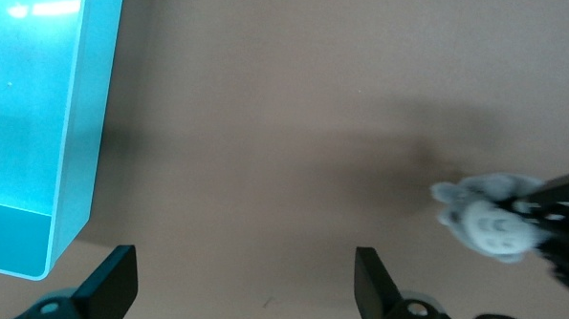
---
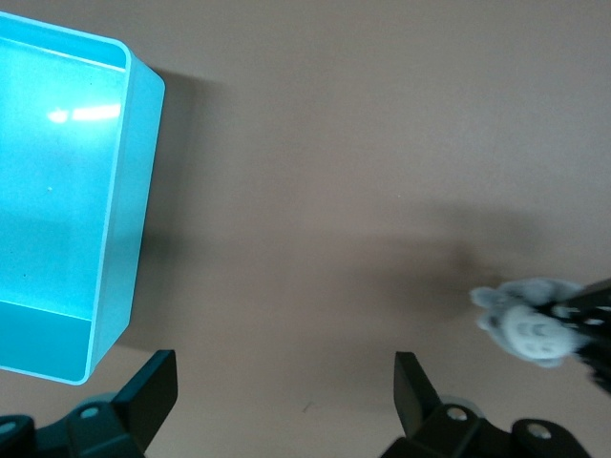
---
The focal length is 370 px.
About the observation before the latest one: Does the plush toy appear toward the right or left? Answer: right
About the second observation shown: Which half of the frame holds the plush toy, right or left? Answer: right
